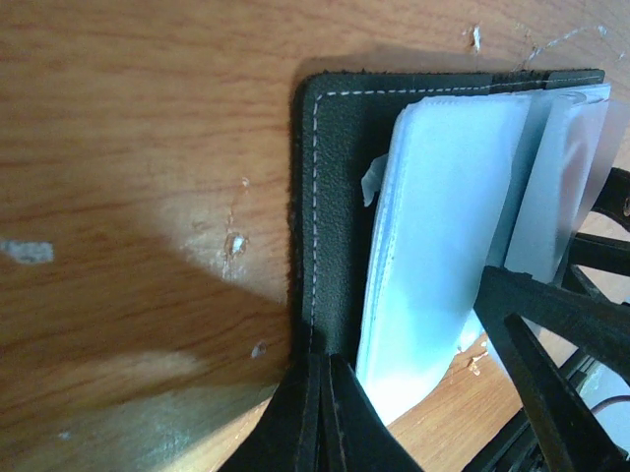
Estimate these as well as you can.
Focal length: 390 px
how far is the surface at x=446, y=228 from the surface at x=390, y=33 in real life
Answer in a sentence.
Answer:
The estimated distance from the surface at x=446, y=228 to the surface at x=390, y=33 is 4.9 cm.
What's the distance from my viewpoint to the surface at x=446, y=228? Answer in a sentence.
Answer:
In camera coordinates, the surface at x=446, y=228 has a depth of 10.0 cm.
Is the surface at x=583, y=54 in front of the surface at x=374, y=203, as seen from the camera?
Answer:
no
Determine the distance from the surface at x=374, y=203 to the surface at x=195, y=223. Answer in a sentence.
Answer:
The distance separating the surface at x=374, y=203 and the surface at x=195, y=223 is roughly 4.2 cm.
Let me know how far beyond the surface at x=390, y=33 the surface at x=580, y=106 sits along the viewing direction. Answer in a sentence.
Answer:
The depth gap between the surface at x=390, y=33 and the farther surface at x=580, y=106 is 3.5 cm.
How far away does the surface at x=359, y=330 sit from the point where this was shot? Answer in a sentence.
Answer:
The distance from the camera to the surface at x=359, y=330 is 10.3 cm.
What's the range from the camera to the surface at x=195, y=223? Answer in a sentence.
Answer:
The camera is separated from the surface at x=195, y=223 by 6.5 cm.
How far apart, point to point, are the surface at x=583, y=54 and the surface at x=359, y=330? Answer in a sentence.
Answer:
The direct distance between the surface at x=583, y=54 and the surface at x=359, y=330 works out to 13.6 cm.
